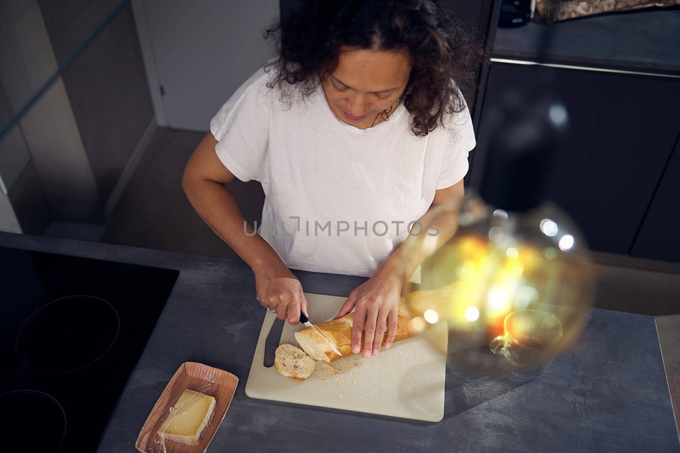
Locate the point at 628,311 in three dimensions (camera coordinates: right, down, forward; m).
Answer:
(1.25, 0.37, 2.28)

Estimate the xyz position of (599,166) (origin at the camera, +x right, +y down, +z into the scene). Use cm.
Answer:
(109, -25, 221)

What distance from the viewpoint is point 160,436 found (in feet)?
2.92

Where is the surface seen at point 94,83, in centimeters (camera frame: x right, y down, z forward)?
(-113, -66, 243)

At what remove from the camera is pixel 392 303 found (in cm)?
109

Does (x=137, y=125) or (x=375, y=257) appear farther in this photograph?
(x=137, y=125)

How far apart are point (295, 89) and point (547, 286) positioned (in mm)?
866

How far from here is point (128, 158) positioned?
9.61ft

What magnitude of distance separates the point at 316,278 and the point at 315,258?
160 millimetres

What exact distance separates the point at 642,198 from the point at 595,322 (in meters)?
1.44

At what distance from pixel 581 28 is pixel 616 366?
1.60 meters

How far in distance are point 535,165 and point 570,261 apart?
563 millimetres

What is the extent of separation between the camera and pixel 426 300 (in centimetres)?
113

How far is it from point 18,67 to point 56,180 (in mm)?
519

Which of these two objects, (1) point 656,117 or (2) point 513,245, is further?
(1) point 656,117

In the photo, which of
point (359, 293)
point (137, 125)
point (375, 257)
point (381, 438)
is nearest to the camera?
point (381, 438)

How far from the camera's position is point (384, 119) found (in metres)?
1.16

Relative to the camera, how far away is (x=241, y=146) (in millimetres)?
1161

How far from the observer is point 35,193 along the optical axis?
2.06 m

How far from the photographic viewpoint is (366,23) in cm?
87

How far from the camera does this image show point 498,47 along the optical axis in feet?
6.56

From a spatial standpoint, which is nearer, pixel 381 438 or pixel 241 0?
pixel 381 438

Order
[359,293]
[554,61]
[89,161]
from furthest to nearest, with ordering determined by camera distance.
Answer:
[89,161]
[554,61]
[359,293]
